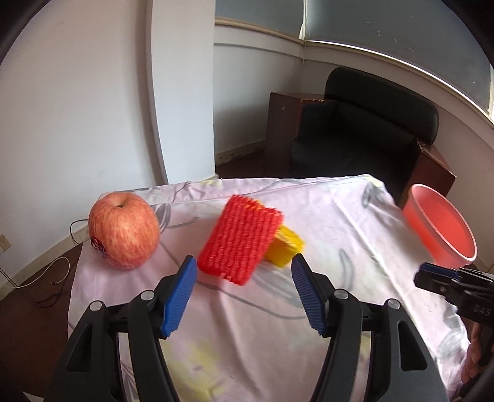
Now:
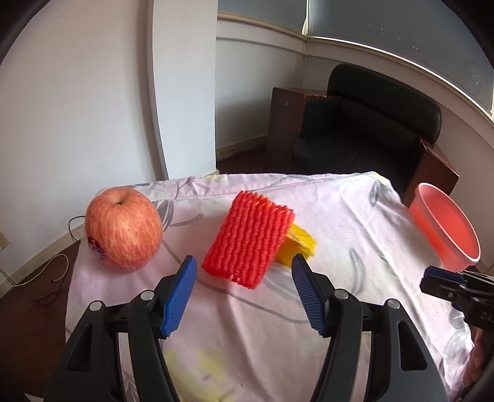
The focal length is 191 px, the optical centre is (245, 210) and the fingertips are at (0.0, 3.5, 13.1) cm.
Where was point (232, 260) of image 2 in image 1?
[223, 259]
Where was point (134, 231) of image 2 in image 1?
[133, 231]
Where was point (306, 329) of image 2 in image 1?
[294, 325]
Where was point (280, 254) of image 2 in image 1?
[269, 254]
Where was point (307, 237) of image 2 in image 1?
[295, 237]
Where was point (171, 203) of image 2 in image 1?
[168, 207]
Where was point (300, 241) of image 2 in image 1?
[289, 241]
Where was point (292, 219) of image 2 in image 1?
[280, 220]
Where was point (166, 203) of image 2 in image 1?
[164, 207]
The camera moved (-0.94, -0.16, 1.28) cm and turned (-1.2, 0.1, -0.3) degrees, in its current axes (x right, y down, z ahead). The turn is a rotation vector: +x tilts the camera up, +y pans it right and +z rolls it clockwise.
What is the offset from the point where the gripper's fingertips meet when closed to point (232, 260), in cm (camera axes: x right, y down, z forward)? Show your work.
Same point in image 1: (223, 259)
Lens distortion: small
Without the rotation = (223, 259) rotated by (1.2, -0.1, 0.3) degrees = (223, 255)
Parallax in x = 223 - 232 = -9 px, too small to triangulate
Depth ≈ 15.0 cm
Right of the camera ≈ -1.1 cm
Down from the camera ≈ 4.1 cm
Offset = (right, down, depth) - fingertips = (-1.1, 4.1, 15.0) - (0.0, 3.5, 13.1) = (-1.1, 0.6, 1.9) cm
Would the fingertips close on that exact spot? no
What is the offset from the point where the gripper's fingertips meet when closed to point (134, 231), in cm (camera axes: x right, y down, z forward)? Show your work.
Same point in image 1: (133, 231)
Lens distortion: too large to triangulate
Depth ≈ 14.3 cm
Right of the camera ≈ -9.5 cm
Down from the camera ≈ 1.8 cm
Offset = (right, down, depth) - fingertips = (-9.5, 1.8, 14.3) - (0.0, 3.5, 13.1) = (-9.5, -1.7, 1.2) cm
Would the fingertips close on that exact spot? no
